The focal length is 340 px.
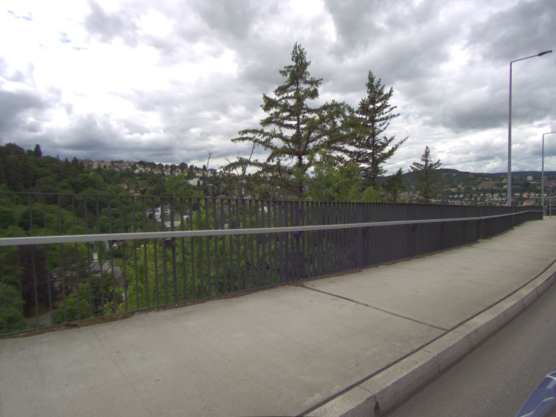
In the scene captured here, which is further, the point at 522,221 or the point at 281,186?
the point at 522,221

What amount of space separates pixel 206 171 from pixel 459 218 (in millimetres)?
8594

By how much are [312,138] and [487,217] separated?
8.43 metres

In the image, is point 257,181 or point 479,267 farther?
point 257,181

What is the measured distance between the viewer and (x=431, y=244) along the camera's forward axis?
9.13 m

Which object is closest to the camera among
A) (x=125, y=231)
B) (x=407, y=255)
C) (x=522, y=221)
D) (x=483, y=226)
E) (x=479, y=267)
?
(x=125, y=231)

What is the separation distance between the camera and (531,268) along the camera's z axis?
7.35 metres

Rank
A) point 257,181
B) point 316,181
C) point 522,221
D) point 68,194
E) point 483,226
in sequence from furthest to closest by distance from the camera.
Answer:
point 522,221
point 257,181
point 483,226
point 316,181
point 68,194

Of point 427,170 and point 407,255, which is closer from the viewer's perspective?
point 407,255

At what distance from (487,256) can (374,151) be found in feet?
47.8

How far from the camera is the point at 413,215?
842 centimetres

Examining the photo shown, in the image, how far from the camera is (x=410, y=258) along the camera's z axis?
318 inches

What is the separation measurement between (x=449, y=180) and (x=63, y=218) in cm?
2815

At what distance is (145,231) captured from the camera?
385 centimetres

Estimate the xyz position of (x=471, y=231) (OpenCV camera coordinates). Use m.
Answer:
(6.67, 0.77, 11.84)

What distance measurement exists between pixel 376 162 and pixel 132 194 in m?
20.6

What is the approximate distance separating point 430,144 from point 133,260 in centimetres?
2474

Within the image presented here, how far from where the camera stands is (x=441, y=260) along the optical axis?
312 inches

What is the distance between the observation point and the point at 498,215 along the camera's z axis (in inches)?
582

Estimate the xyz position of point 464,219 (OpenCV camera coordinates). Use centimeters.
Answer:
(606, 35, 1116)

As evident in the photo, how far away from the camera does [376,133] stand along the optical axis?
22349 millimetres

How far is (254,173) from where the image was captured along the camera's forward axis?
20080mm

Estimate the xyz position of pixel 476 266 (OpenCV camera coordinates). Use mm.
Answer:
(4202, 1178, 7264)
